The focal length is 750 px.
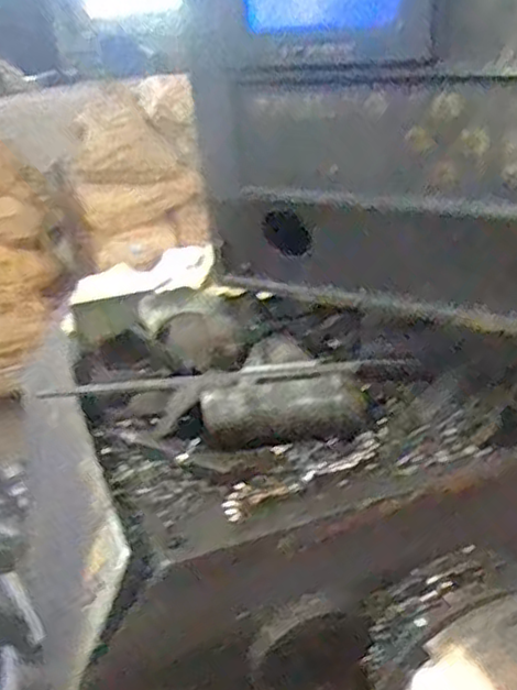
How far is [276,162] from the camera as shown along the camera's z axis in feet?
1.909

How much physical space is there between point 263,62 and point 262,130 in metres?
0.047

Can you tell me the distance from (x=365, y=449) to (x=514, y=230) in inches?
7.34

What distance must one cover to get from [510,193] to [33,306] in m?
2.412

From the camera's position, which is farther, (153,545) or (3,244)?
(3,244)

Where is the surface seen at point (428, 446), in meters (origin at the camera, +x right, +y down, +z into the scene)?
(0.127, 0.075, 0.548)

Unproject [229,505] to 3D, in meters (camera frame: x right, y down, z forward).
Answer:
(-0.020, 0.109, 0.502)

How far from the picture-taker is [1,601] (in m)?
1.368

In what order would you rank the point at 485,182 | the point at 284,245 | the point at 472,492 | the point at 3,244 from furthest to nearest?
1. the point at 3,244
2. the point at 284,245
3. the point at 472,492
4. the point at 485,182

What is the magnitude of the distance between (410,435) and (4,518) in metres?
1.085

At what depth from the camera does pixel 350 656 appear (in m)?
0.528

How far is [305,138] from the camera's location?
22.23 inches

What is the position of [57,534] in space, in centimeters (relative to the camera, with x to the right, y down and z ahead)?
(-37.0, 34.9, 136.4)

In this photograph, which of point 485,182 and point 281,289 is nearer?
point 485,182

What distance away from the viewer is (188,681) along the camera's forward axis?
1.676 ft

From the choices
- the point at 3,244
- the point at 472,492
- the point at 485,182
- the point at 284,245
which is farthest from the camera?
the point at 3,244

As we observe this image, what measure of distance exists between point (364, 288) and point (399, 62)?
15.7 cm

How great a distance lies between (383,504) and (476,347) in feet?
0.610

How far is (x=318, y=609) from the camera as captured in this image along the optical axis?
510 mm

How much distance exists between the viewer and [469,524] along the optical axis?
551mm

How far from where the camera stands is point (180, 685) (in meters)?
0.510

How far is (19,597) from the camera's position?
1363mm
